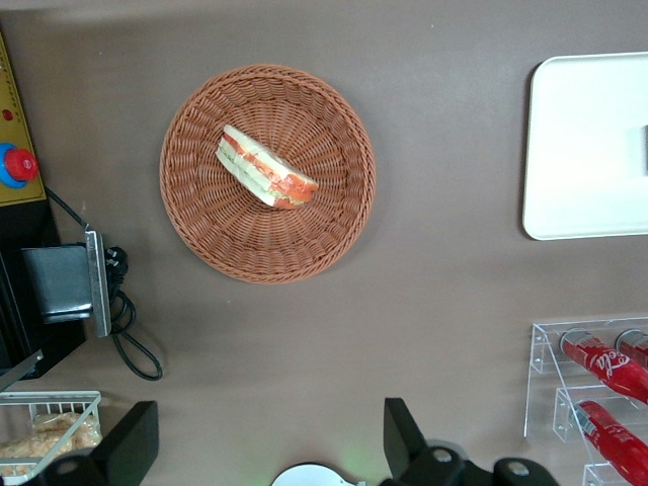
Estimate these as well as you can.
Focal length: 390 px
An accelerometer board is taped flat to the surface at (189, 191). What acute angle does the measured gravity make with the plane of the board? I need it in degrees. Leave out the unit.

43

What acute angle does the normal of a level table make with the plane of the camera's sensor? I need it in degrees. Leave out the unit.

80

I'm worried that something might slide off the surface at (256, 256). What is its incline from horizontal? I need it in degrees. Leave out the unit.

48

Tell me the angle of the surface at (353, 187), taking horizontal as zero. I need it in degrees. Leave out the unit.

51

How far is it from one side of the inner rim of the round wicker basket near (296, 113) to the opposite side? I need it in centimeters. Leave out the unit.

27

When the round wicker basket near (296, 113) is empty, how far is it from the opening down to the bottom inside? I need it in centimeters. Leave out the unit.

5

